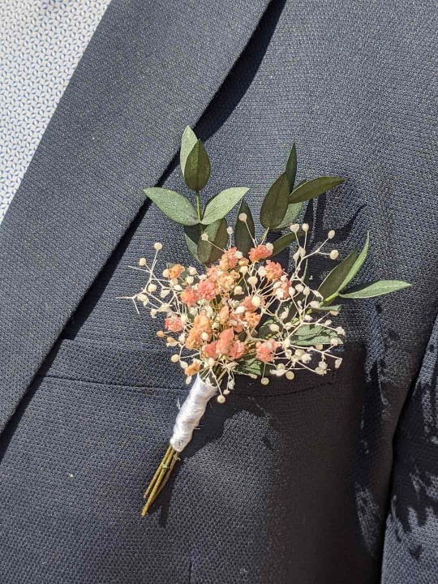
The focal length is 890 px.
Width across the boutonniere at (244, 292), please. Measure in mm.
108 mm

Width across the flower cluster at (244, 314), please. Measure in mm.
84 mm

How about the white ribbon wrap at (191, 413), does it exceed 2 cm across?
nope

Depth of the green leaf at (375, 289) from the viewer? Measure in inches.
14.1 in

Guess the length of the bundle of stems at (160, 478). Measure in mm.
32 mm

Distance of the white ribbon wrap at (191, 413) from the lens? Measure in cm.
37.1 cm

